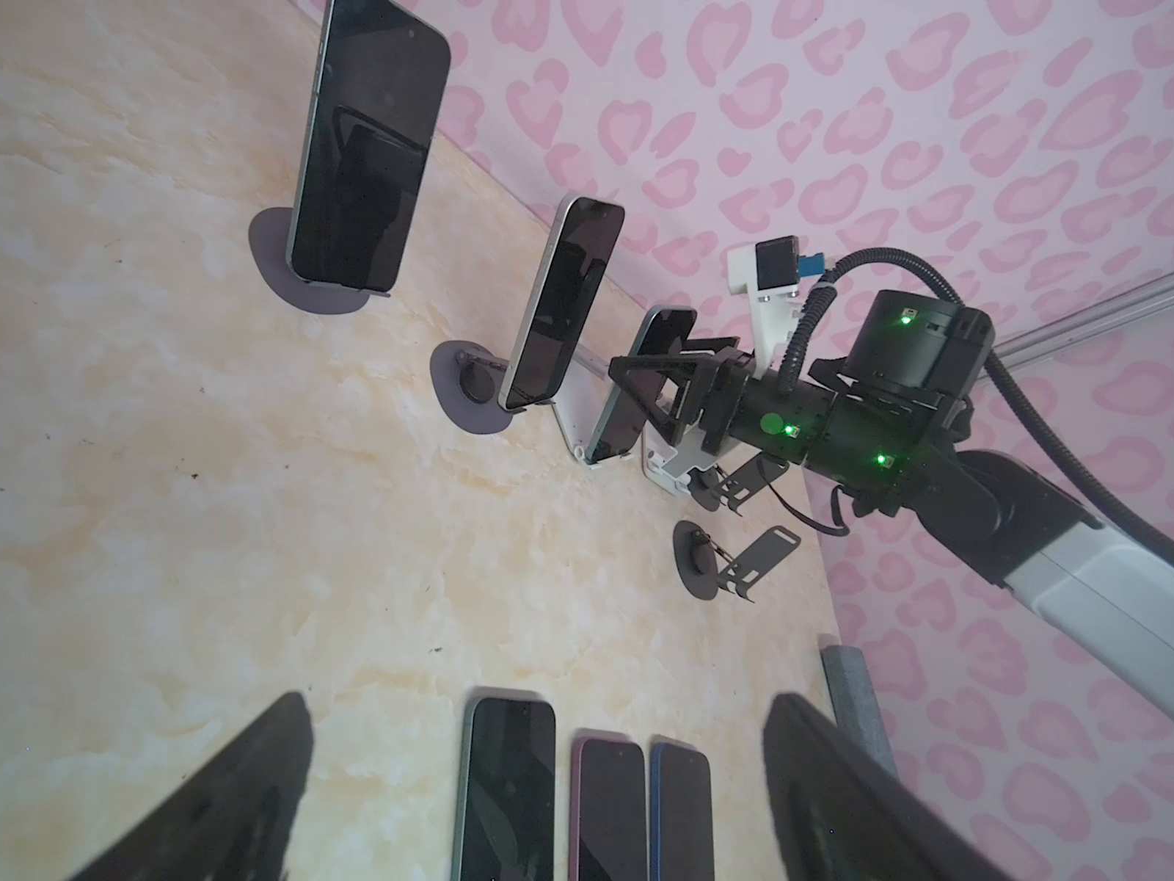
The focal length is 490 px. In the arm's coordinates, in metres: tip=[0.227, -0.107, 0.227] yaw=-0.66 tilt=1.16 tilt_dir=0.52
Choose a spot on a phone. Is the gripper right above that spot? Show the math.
Phone: at (386, 59)
Going straight down, the gripper lands at: (233, 739)
Gap right in the picture: about -0.047 m (measured in the arm's xy plane; from this camera angle, the point appears right of the landing spot)
Gap up in the picture: about 0.297 m
Picture right, in the arm's axes = (cos(yaw), sin(yaw)) = (cos(-0.66), sin(-0.66)) = (0.790, -0.613)
Picture up, in the arm's axes = (-sin(yaw), cos(yaw)) = (0.613, 0.790)
Move = gap right * picture right + gap up * picture up = -0.047 * (0.790, -0.613) + 0.297 * (0.613, 0.790) = (0.145, 0.263) m
Goal = tip + move = (0.227, -0.107) + (0.145, 0.263) = (0.372, 0.156) m
Distance to move = sqrt(0.145^2 + 0.263^2) = 0.300 m
Lined up (within 0.02 m)? 0.300 >= 0.02, so no
